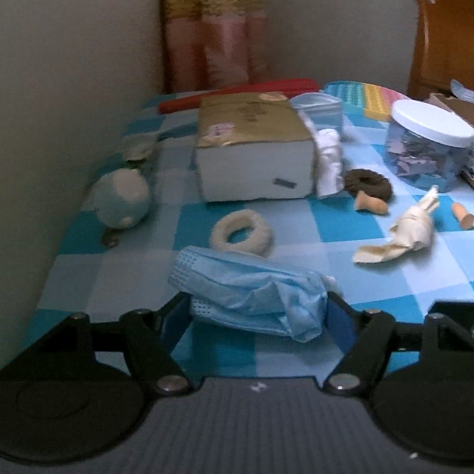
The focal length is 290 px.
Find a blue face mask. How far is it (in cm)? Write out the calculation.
Pixel: (238, 290)
Opposite edges: (242, 329), (258, 256)
Span in pixels = √((258 - 242)² + (329 - 256)²) = 75 px
Real span ≈ 3.9 cm
Depth = focal length · real span / span in pixels = 290 · 3.9 / 75 = 15.1 cm
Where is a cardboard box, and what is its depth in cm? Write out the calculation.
Pixel: (256, 150)
Opposite edges: (196, 148), (314, 143)
Span in pixels = √((314 - 196)² + (148 - 143)²) = 118 px
Real span ≈ 9.4 cm
Depth = focal length · real span / span in pixels = 290 · 9.4 / 118 = 23.1 cm
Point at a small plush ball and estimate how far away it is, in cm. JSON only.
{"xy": [123, 200], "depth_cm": 20.2}
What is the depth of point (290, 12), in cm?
93.7
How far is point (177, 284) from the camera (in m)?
0.149
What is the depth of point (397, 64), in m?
1.077
